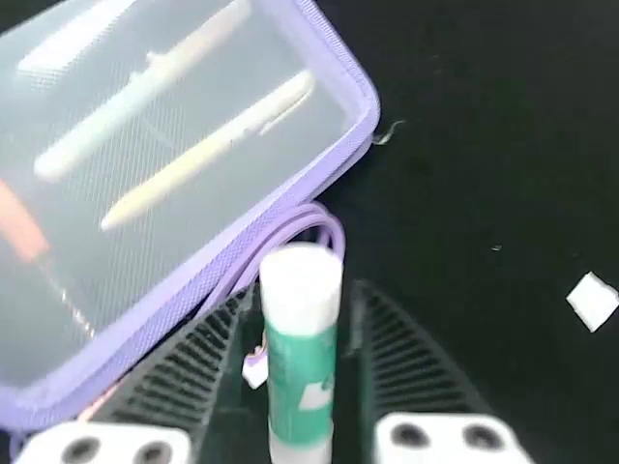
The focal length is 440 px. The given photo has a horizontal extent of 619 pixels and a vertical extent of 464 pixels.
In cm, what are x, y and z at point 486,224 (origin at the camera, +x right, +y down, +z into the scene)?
(9.7, -0.1, 23.1)

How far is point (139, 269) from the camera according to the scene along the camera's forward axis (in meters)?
0.191

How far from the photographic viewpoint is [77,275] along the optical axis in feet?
0.608

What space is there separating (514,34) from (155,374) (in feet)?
0.964

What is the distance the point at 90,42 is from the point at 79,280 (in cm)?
12.2

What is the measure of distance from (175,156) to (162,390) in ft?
0.467

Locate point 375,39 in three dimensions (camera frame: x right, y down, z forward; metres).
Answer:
(0.042, -0.111, 0.258)

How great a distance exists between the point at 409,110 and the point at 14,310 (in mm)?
213

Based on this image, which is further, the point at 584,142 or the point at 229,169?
the point at 584,142

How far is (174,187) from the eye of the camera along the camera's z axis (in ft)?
0.671

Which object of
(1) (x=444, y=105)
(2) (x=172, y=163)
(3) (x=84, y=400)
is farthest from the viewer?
(1) (x=444, y=105)

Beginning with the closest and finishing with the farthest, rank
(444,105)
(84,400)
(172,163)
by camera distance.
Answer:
(84,400) → (172,163) → (444,105)

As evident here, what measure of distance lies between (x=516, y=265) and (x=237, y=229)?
14.4 cm

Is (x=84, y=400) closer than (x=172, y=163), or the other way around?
(x=84, y=400)

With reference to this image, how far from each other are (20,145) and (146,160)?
0.055 metres

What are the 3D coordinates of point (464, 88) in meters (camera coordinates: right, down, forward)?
(0.095, -0.082, 0.258)

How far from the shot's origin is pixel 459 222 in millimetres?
229

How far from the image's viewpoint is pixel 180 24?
9.13 inches

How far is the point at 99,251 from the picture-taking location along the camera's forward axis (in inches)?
7.47

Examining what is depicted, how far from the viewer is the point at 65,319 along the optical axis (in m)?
0.179

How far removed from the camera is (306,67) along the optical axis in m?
0.240

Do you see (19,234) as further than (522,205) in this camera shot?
No

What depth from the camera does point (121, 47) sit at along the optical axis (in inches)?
8.75
